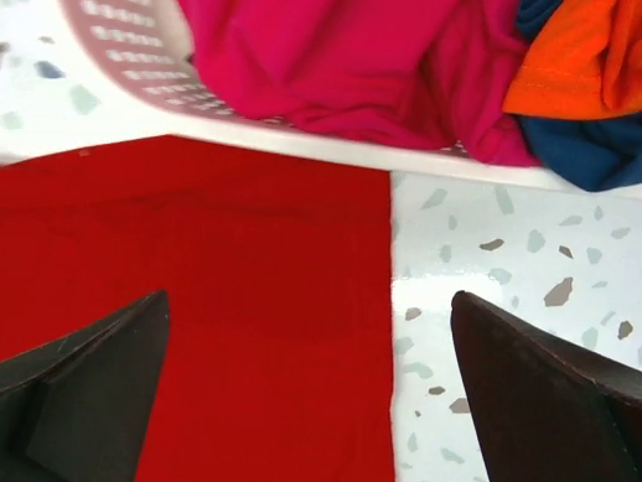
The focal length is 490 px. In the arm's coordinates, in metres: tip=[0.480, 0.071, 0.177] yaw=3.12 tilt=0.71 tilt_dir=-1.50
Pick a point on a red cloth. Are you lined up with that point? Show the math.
Red cloth: at (267, 247)
Where the gripper would land if lowered straight down: (332, 232)
Offset right in the image: about -0.041 m
Offset up in the image: about -0.010 m
Image right, in the arm's axes = (cos(yaw), sin(yaw)) = (cos(3.12), sin(3.12)) = (-1.000, 0.022)
Image up, in the arm's axes = (-sin(yaw), cos(yaw)) = (-0.022, -1.000)
Move = offset right * image right + offset up * image up = -0.041 * (-1.000, 0.022) + (-0.010) * (-0.022, -1.000) = (0.041, 0.009) m
New position = tip + move = (0.480, 0.071) + (0.041, 0.009) = (0.521, 0.080) m
Length of the move = sqrt(0.041^2 + 0.009^2) = 0.042 m
Lined up (within 0.02 m)? 0.042 >= 0.02, so no
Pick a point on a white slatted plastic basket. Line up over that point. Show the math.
White slatted plastic basket: at (109, 5)
Where the gripper would land if lowered straight down: (332, 232)
Offset right in the image: about -0.105 m
Offset up in the image: about 0.118 m
Image right, in the arm's axes = (cos(yaw), sin(yaw)) = (cos(3.12), sin(3.12)) = (-1.000, 0.022)
Image up, in the arm's axes = (-sin(yaw), cos(yaw)) = (-0.022, -1.000)
Move = offset right * image right + offset up * image up = -0.105 * (-1.000, 0.022) + 0.118 * (-0.022, -1.000) = (0.102, -0.120) m
New position = tip + move = (0.480, 0.071) + (0.102, -0.120) = (0.582, -0.049) m
Length of the move = sqrt(0.102^2 + (-0.120)^2) = 0.157 m
Lined up to begin with (within 0.02 m)? 0.157 >= 0.02, so no
